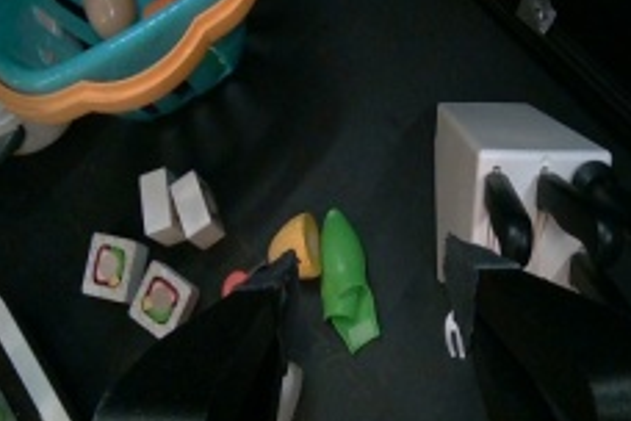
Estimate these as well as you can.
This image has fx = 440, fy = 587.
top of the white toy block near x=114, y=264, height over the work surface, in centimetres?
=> It reaches 2.1 cm.
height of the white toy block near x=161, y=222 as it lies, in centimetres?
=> It's 3.6 cm tall.
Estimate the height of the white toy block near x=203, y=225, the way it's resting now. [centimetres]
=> I'd say 3.8 cm.
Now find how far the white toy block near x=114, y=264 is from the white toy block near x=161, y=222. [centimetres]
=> I get 5.1 cm.
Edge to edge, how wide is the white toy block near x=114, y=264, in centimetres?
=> Probably around 4.3 cm.
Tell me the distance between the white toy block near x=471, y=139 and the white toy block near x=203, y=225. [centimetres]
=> The distance is about 20.2 cm.
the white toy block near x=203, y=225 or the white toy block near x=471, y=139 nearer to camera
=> The white toy block near x=471, y=139, it seems.
